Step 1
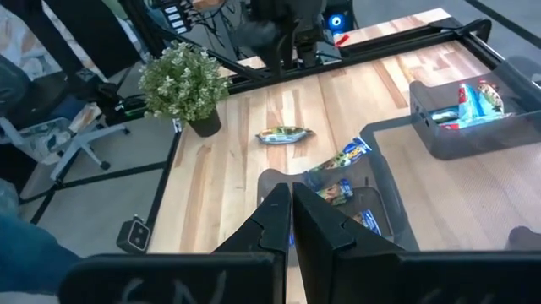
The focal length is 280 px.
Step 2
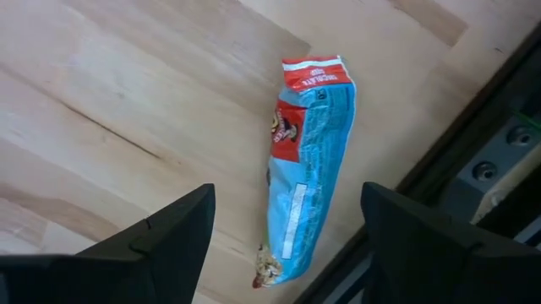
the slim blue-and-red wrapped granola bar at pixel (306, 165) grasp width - 3.5 centimeters
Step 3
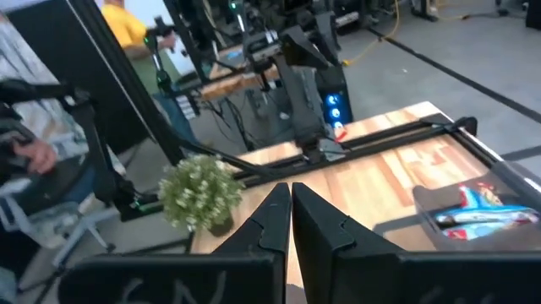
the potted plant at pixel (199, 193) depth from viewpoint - 57.2 centimeters
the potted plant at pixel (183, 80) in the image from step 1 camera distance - 53.9 centimeters
